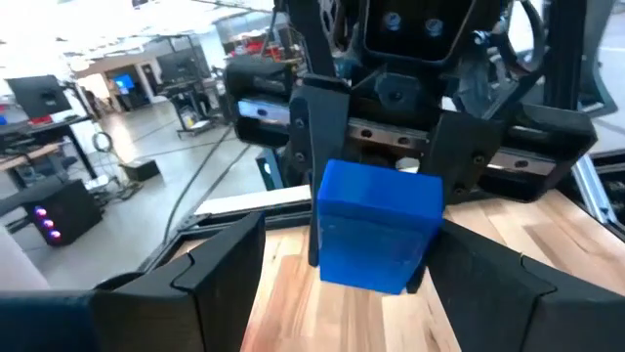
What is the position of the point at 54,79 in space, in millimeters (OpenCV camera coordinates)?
(-2331, -885, 2804)

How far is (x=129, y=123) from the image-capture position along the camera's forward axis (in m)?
4.353

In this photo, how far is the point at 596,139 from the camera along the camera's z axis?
0.455 ft

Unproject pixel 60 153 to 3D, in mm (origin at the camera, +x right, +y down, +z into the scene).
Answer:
(-2292, -230, 2822)

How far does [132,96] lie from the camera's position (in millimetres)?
4371

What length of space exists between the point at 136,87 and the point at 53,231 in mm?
2560

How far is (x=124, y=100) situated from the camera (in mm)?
4330

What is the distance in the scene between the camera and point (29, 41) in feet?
10.259

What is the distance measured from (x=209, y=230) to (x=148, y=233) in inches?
83.38

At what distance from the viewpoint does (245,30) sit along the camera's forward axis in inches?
172.29

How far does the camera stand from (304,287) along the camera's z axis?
0.475 meters

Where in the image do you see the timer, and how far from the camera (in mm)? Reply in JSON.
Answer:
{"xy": [380, 224], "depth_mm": 90}

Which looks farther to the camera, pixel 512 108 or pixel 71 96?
pixel 71 96

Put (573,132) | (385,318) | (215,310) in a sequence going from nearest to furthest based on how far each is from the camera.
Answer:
(215,310) < (573,132) < (385,318)

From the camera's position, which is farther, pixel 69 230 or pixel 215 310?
pixel 69 230

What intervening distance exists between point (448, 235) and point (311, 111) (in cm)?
8.5

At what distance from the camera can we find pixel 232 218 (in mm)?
709

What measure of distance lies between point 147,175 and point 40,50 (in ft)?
5.296
